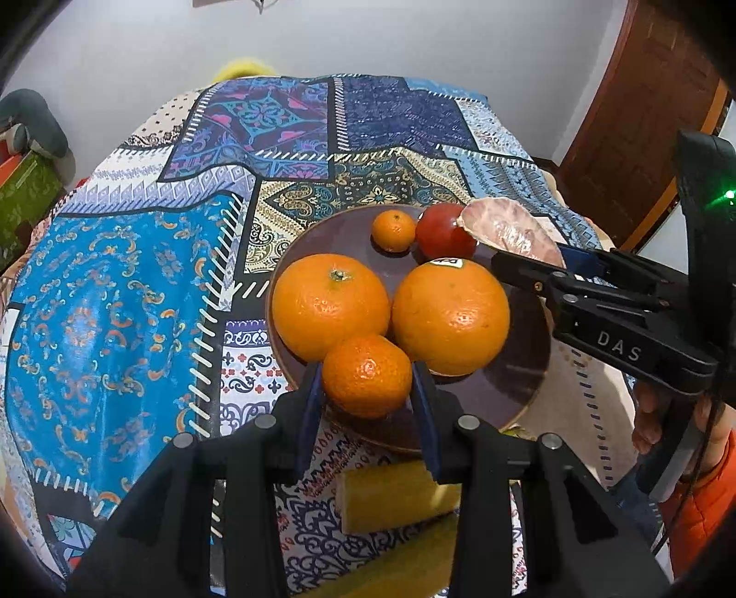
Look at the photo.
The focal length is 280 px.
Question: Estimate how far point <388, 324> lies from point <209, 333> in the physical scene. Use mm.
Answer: 109 millimetres

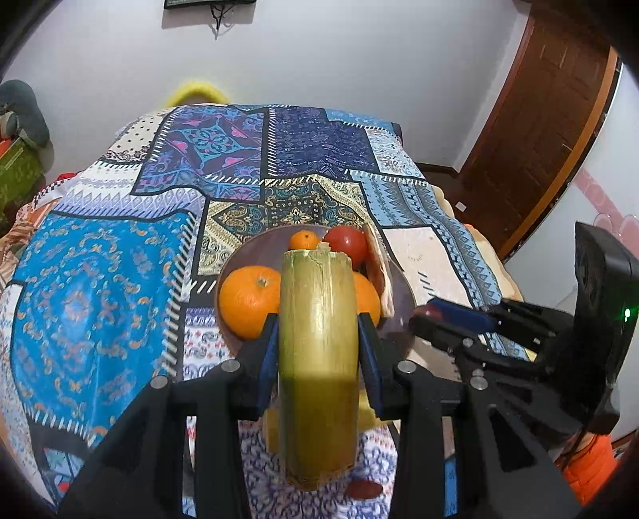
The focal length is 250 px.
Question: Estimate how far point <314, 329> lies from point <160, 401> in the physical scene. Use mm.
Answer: 63 millimetres

